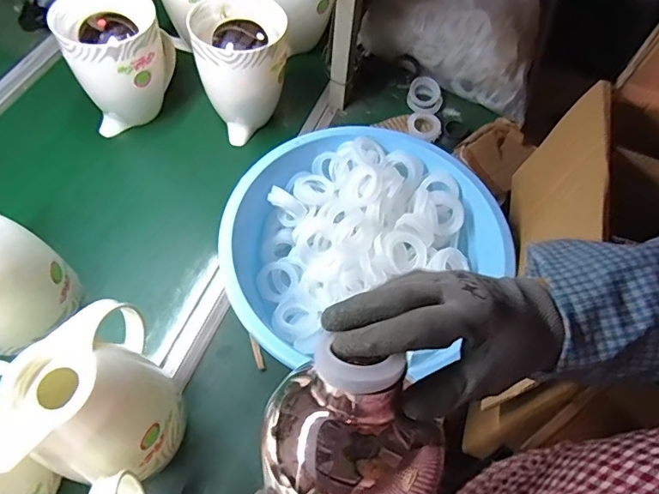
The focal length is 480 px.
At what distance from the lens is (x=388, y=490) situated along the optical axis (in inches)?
11.93

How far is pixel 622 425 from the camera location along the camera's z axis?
405 mm

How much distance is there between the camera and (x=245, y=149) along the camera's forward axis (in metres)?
0.894

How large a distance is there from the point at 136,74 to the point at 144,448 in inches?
21.65

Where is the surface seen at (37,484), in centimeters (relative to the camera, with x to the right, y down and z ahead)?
(-32.5, 26.5, 53.0)

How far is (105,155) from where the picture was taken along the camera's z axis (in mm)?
855

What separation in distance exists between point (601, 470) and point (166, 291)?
0.584 meters

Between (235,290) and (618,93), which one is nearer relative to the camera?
(235,290)

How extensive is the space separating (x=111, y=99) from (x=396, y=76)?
0.543m

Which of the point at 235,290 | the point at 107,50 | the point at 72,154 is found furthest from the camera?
the point at 72,154

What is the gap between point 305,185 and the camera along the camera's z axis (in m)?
0.697

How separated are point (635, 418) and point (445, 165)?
396 millimetres

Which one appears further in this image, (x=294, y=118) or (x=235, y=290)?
(x=294, y=118)

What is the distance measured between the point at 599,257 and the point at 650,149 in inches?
16.63

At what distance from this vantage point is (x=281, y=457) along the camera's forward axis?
0.315 meters

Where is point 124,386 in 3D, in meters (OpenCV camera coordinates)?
(-0.214, 0.146, 0.499)

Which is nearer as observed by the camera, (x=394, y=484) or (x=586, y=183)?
(x=394, y=484)

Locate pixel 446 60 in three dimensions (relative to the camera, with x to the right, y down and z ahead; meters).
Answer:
(0.221, -0.351, 0.898)

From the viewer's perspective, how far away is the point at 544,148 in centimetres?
67.2

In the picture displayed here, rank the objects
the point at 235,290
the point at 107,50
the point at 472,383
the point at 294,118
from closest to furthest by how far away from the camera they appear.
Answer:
the point at 472,383 → the point at 235,290 → the point at 107,50 → the point at 294,118

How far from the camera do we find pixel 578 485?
0.298 meters

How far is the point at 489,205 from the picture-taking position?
0.661 metres

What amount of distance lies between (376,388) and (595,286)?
164 mm
